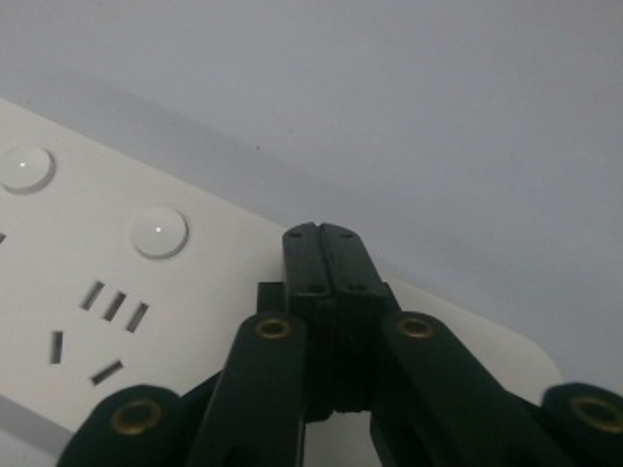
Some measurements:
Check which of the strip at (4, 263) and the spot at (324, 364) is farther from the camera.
The strip at (4, 263) is further.
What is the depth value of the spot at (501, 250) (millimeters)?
The depth is 164 mm.
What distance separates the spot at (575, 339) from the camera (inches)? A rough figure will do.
6 in or so.
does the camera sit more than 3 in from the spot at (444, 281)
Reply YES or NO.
YES
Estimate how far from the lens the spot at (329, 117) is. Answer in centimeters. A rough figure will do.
I'd say 17 cm.
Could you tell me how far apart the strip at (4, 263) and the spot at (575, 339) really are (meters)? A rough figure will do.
Around 0.18 m, point to point.
